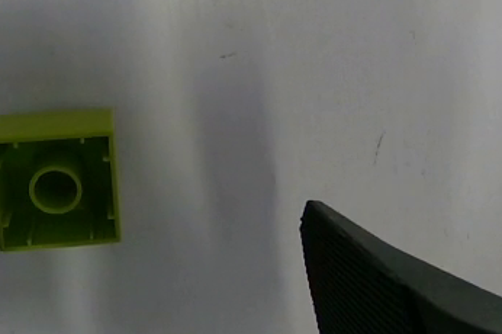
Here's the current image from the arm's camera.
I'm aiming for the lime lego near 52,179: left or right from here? left
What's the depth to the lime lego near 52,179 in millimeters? 143 mm
